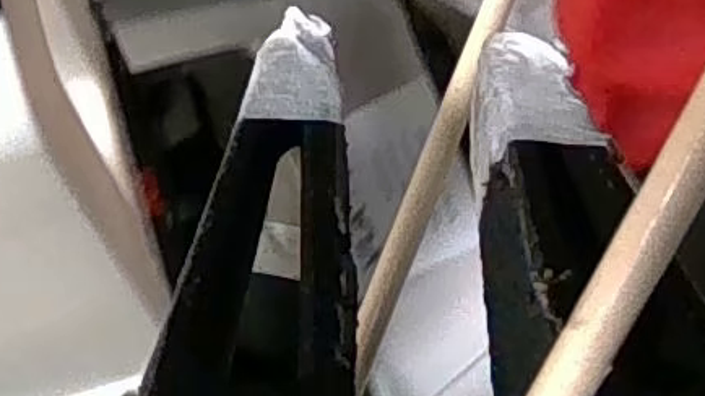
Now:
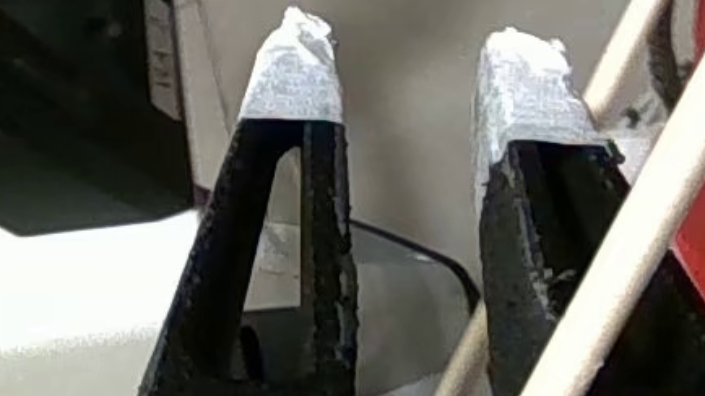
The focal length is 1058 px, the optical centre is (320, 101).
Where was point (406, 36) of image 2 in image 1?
out of view
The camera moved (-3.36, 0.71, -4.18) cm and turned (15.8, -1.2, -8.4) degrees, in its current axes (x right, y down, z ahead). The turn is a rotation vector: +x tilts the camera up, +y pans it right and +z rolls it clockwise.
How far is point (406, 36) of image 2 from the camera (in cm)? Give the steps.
Same point in image 1: out of view, so can't triangulate
Depth by eye ≈ 115.8 cm
